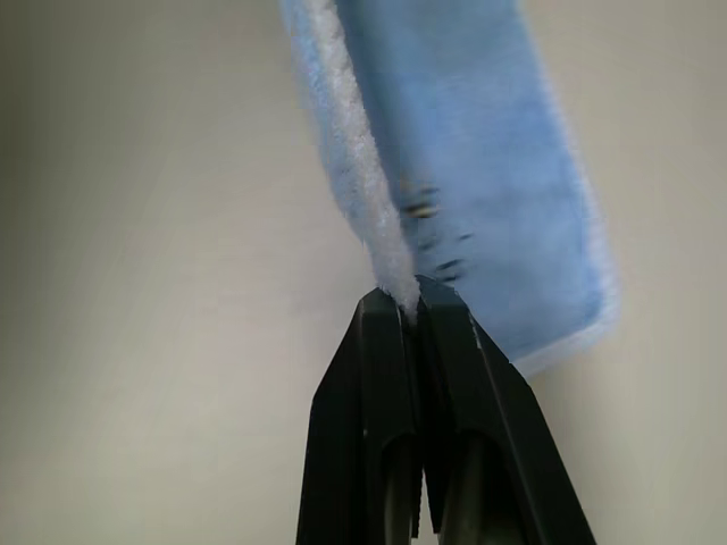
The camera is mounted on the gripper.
Operator: How far back from the lens is the spot at pixel (x=493, y=374)?
Robot: 67 mm.
Operator: How far back from the lens is the spot at pixel (x=563, y=195)?
Robot: 236 mm.
Operator: How far back from the lens is the spot at pixel (x=208, y=317)?
Robot: 175 mm.
Operator: How far back from the lens is the spot at pixel (x=360, y=378)?
Robot: 67 mm.
